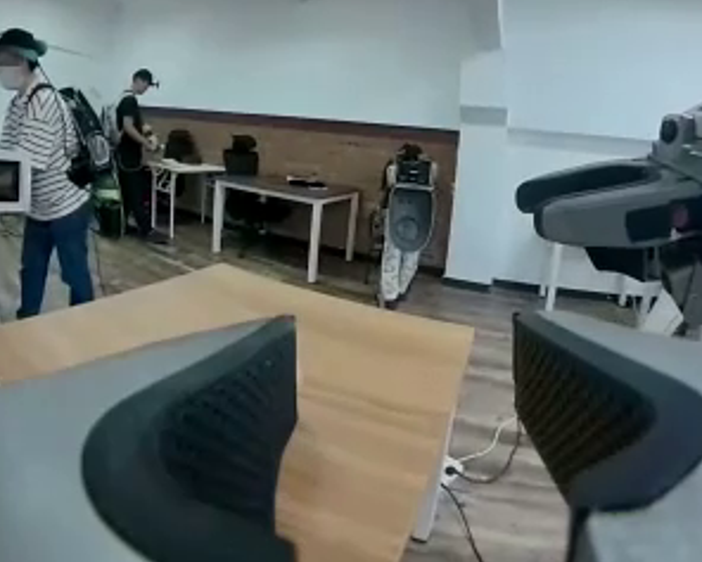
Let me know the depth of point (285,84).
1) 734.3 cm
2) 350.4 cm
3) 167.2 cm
2)
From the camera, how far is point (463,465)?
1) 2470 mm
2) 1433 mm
2)
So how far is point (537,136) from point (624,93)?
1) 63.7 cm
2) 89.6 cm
2)
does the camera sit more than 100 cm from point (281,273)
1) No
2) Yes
2)
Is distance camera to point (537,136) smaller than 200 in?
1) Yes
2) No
1)
